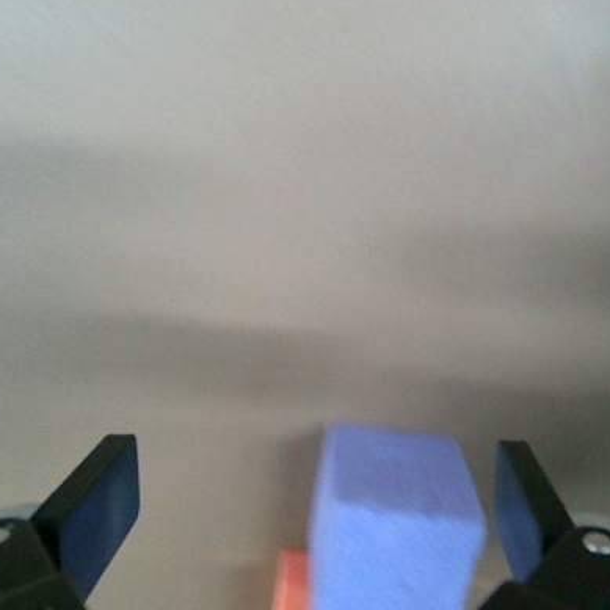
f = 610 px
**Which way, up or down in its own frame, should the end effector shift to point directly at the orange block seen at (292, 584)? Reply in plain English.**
To aim directly at the orange block seen at (292, 584), the end effector must shift, in its own frame, down.

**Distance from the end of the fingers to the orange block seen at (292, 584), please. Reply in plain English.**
From the fingertips, the distance to the orange block seen at (292, 584) comes to 0.150 m.

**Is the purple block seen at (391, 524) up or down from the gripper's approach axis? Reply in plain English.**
In the gripper's frame, pointing straight at the purple block seen at (391, 524) requires the gripper to move down.

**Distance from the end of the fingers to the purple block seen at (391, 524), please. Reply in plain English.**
From the fingertips, the distance to the purple block seen at (391, 524) comes to 0.063 m.

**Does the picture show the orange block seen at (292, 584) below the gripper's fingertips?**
Yes.

